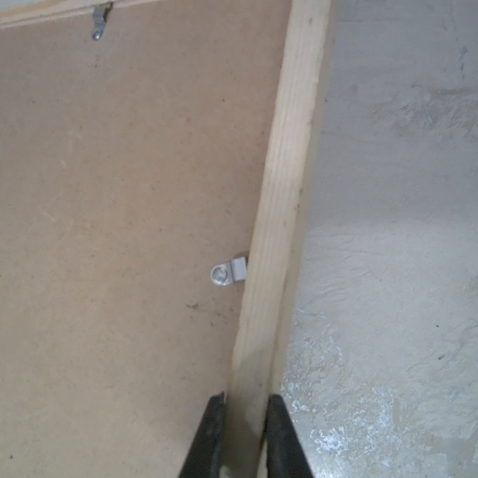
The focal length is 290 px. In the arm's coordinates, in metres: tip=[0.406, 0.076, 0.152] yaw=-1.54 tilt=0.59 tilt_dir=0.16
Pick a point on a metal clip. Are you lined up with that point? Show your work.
Metal clip: at (99, 16)
Spot straight below the gripper: (255, 342)
Error right in the picture ≈ -0.090 m
Error up in the picture ≈ 0.193 m
Picture right, in the arm's axes = (cos(yaw), sin(yaw)) = (cos(-1.54), sin(-1.54)) = (0.031, -1.000)
Picture up, in the arm's axes = (-sin(yaw), cos(yaw)) = (1.000, 0.031)
Move = error right * picture right + error up * picture up = -0.090 * (0.031, -1.000) + 0.193 * (1.000, 0.031) = (0.190, 0.096) m
New position = tip + move = (0.406, 0.076) + (0.190, 0.096) = (0.596, 0.172) m
Length of the move = sqrt(0.190^2 + 0.096^2) = 0.213 m
Lined up (within 0.02 m)? 0.213 >= 0.02, so no
